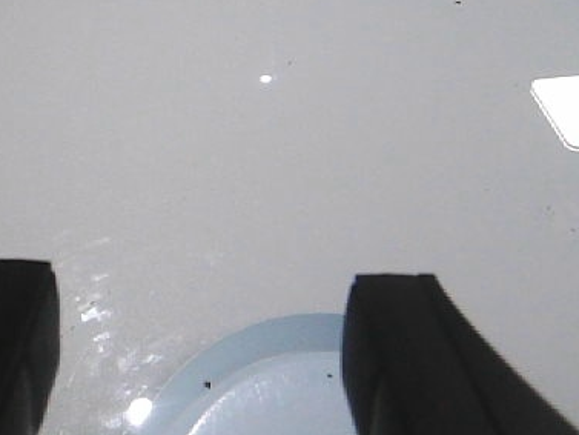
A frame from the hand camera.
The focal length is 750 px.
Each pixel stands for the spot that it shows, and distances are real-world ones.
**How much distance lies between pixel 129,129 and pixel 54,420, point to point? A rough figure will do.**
Approximately 22cm.

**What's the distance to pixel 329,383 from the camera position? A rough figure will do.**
Approximately 39cm.

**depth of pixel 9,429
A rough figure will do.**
Approximately 9cm.

